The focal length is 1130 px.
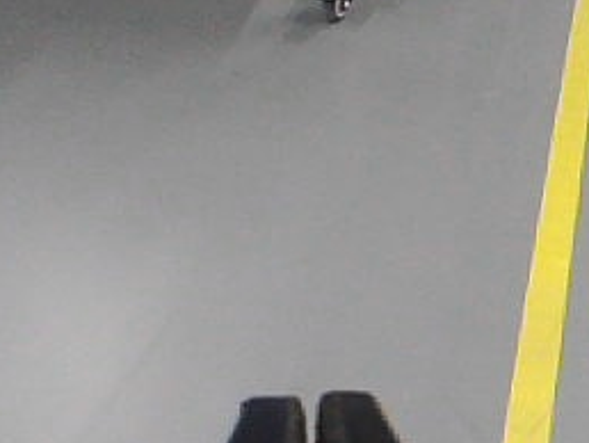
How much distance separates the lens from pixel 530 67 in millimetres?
2052

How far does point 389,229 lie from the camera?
1709mm

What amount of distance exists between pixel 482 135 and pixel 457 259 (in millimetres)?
325

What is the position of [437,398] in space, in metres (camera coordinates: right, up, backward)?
(0.182, -0.225, -1.439)

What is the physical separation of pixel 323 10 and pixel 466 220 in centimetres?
72.7

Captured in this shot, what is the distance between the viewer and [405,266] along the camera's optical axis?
1642 mm

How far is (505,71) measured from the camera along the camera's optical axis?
2043 millimetres

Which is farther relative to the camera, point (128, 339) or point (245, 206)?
point (245, 206)

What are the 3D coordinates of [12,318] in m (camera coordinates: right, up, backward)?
(-0.399, -0.137, -1.607)

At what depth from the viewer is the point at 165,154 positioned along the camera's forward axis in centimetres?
190.8

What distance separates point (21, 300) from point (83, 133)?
1.414 feet

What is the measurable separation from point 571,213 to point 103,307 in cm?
71.5

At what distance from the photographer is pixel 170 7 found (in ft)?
7.606

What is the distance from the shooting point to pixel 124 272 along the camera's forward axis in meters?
1.667

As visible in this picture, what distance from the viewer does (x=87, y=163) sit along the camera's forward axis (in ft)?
6.226

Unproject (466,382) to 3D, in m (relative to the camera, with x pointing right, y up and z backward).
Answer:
(0.222, -0.208, -1.457)

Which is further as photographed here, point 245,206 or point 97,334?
point 245,206

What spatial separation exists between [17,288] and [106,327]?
0.169 meters

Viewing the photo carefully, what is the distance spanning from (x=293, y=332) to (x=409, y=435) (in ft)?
0.777

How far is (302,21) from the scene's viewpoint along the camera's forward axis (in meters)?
2.241
